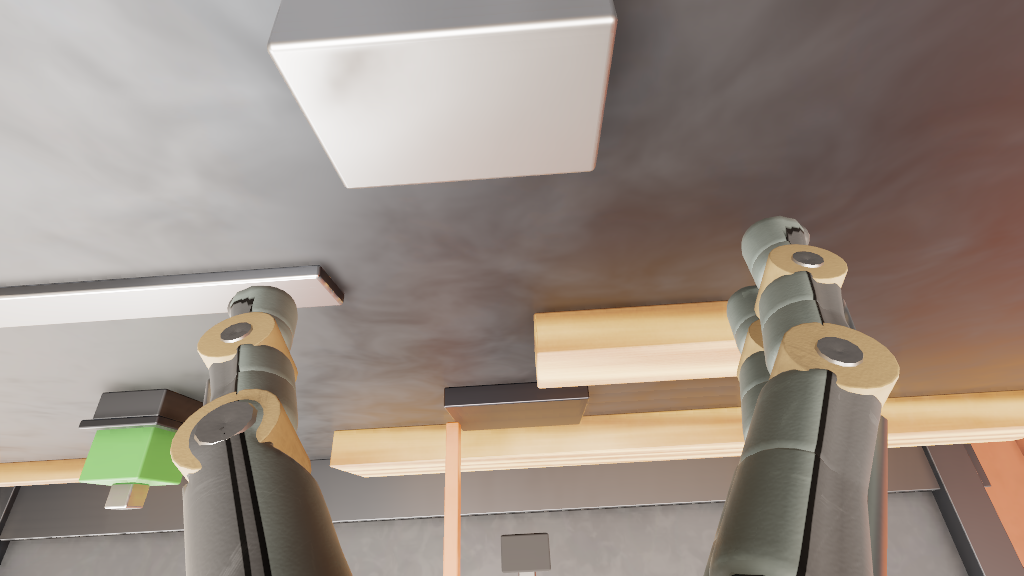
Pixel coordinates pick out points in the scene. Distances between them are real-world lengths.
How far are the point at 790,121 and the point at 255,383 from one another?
0.189 m

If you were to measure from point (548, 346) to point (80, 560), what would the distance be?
3.191ft

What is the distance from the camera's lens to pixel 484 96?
11.7 centimetres

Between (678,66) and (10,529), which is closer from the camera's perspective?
(678,66)

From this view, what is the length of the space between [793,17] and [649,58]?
0.041 m

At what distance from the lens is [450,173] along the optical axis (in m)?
0.142

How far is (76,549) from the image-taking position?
77.3 cm

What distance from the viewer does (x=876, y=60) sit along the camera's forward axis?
14.8cm

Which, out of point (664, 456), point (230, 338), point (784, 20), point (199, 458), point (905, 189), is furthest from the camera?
point (664, 456)

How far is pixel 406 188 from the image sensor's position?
0.628ft

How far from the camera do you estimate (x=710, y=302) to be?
0.301 meters

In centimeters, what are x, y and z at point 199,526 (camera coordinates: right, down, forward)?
(-4.2, 3.2, 6.2)

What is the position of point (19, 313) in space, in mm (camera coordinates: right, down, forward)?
(-274, 14, 256)

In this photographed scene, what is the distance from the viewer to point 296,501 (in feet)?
0.215

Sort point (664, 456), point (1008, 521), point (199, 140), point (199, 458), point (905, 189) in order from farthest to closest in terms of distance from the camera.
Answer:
point (1008, 521) > point (664, 456) > point (905, 189) > point (199, 140) > point (199, 458)

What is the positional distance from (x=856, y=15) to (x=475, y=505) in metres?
0.774

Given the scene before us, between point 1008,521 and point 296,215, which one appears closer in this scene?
point 296,215

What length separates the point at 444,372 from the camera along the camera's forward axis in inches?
16.11

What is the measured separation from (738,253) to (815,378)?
8.12 inches

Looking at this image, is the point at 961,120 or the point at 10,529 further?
the point at 10,529

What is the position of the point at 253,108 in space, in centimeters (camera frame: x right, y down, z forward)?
(-8.6, -6.0, 15.3)

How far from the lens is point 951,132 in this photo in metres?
0.178

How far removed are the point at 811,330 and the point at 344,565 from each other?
7.7cm
